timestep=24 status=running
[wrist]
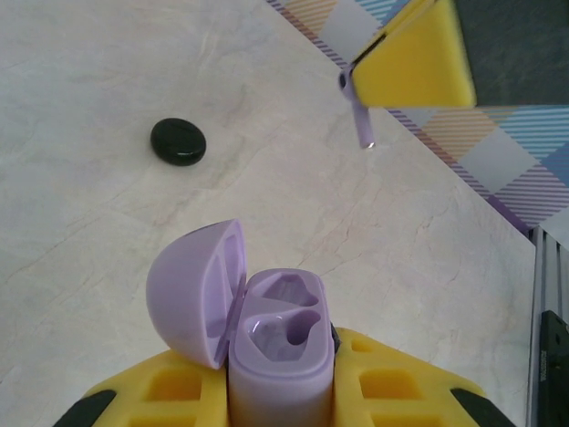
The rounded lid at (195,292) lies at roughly 0.062m from the camera.
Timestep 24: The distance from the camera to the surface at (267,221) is 0.332m.
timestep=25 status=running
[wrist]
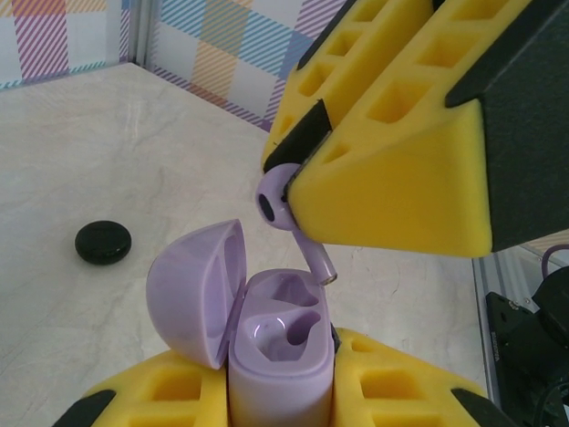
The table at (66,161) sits 0.423m from the camera.
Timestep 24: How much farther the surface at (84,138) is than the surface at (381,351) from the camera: 0.215m.
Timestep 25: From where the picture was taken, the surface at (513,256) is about 0.620m away.
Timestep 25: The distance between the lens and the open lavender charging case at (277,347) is 0.072m.
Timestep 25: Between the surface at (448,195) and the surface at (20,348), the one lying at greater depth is the surface at (20,348).
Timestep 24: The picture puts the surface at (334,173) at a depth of 0.425m.
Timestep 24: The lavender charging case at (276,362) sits 0.062m from the camera.
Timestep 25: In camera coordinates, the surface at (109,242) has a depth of 0.333m.
